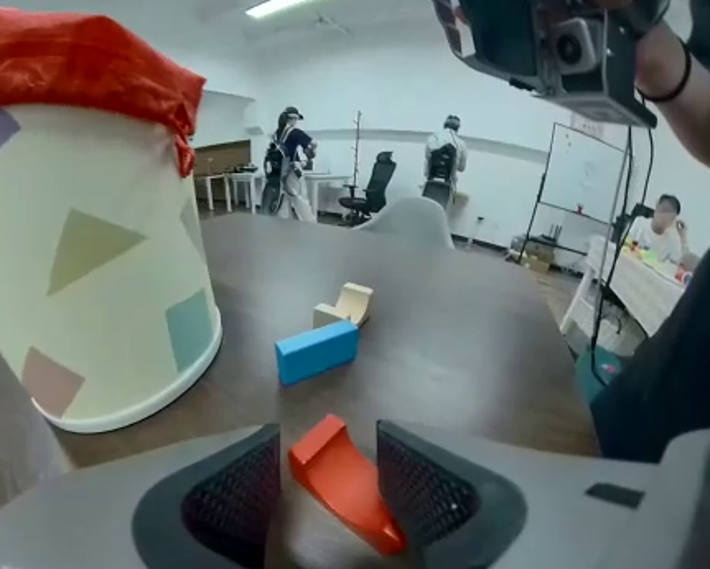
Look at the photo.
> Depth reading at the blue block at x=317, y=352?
6.5 inches
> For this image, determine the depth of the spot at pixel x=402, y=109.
124.7 inches
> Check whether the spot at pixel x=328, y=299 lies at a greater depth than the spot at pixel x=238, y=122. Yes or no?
No
